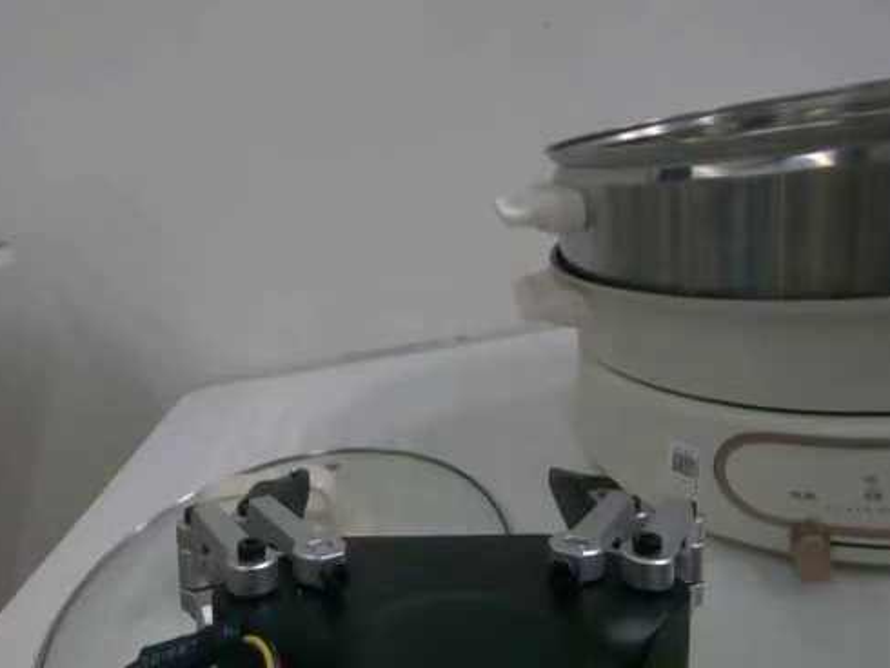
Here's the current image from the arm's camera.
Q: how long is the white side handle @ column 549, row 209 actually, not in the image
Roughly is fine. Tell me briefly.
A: A ruler laid along the white side handle @ column 549, row 209 would read about 5 centimetres.
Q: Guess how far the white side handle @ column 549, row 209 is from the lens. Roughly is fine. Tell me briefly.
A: In camera coordinates, the white side handle @ column 549, row 209 has a depth of 34 centimetres.
